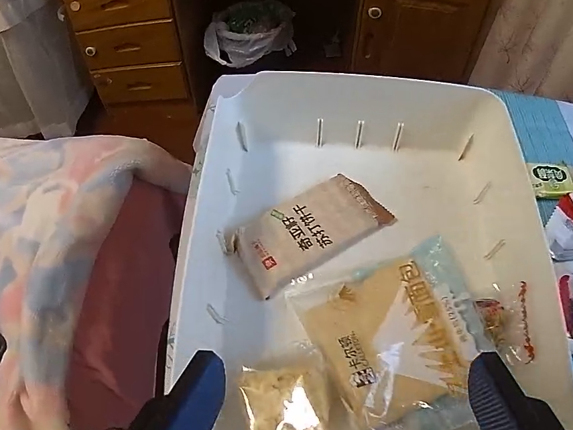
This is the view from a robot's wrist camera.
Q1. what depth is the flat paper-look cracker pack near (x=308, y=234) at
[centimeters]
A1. About 32.0 centimeters from the camera.

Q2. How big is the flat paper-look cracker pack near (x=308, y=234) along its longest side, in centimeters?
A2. I'd say 12.0 centimeters.

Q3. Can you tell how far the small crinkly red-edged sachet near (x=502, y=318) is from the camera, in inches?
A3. Its depth is about 10.9 inches.

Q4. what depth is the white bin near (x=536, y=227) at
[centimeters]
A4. Approximately 26.4 centimeters.

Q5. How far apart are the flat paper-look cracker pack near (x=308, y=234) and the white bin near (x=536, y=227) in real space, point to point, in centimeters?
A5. Just about 17.1 centimeters.

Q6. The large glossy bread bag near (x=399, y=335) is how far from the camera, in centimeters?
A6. It's 26.9 centimeters away.

